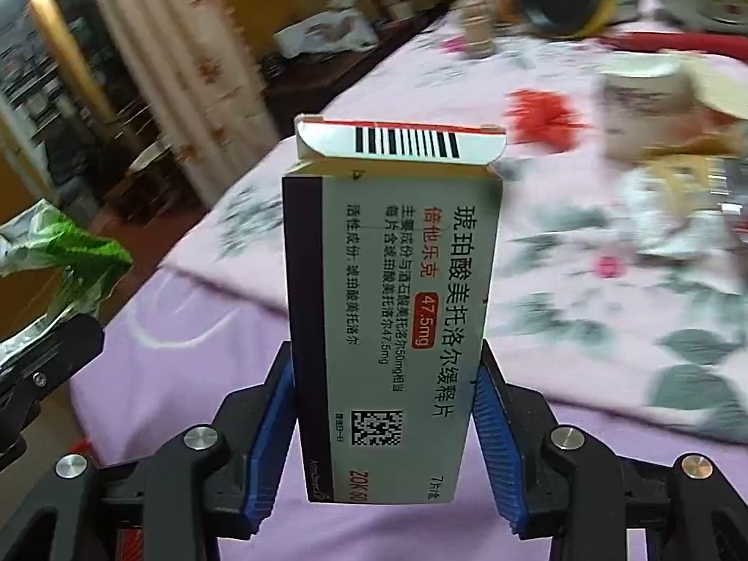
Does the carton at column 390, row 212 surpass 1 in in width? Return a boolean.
true
